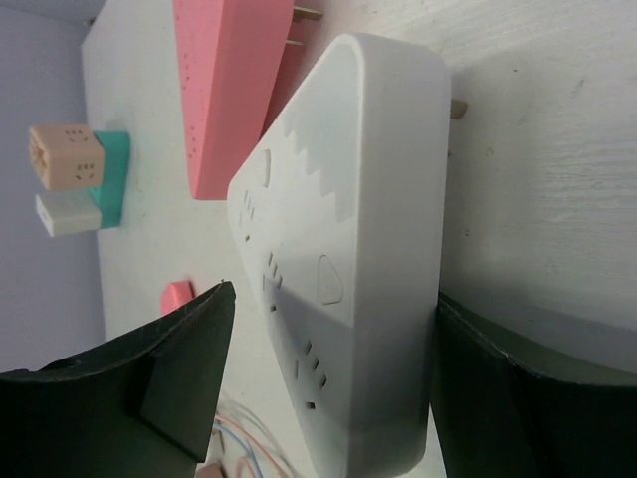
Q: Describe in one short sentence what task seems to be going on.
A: A gripper is grasping a white plastic object with rounded edges.
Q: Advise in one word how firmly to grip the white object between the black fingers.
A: Gently
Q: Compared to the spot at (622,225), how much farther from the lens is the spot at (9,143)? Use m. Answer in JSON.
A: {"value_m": 0.525}
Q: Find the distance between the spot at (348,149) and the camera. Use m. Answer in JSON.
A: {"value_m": 0.099}
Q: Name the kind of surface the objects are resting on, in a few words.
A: A pale, scuffed flat surface
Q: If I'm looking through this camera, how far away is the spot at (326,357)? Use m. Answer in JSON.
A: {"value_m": 0.116}
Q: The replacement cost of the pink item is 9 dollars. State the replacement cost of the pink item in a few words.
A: 9 dollars
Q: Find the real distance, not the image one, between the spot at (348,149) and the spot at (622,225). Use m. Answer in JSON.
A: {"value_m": 0.072}
